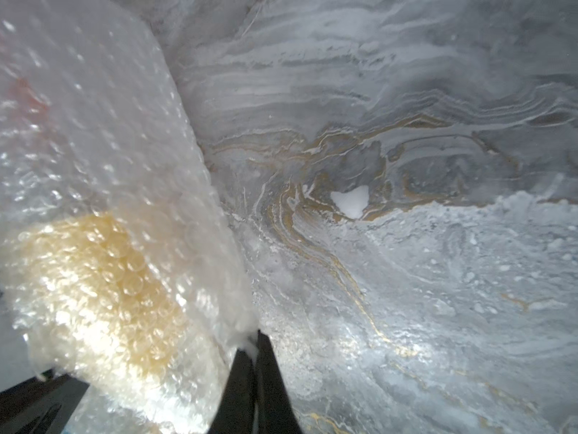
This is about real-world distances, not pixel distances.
line length the spot at (509, 327) to the spot at (237, 148): 18 cm
distance camera to the spot at (237, 148): 16 cm
the spot at (509, 327) distance from viewpoint: 15 cm
measured depth of the spot at (419, 401): 16 cm
sensor-to-spot at (419, 250) distance: 15 cm
camera range to the spot at (482, 91): 13 cm
the spot at (299, 278) depth estimate: 16 cm
measured depth of the spot at (470, 119): 14 cm
